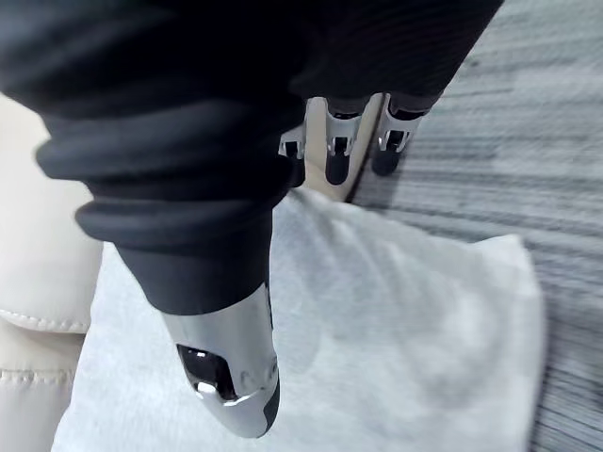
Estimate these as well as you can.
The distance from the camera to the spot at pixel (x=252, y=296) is 72mm.
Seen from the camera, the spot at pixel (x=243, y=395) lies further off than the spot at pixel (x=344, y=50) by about 24mm.
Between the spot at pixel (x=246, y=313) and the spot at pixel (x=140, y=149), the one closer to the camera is the spot at pixel (x=140, y=149).
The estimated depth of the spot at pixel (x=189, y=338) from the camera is 72mm.
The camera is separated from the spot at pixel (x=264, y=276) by 75mm.
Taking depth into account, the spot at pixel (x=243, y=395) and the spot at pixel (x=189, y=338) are 26mm apart.
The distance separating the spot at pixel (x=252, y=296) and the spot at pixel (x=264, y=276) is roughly 6mm.
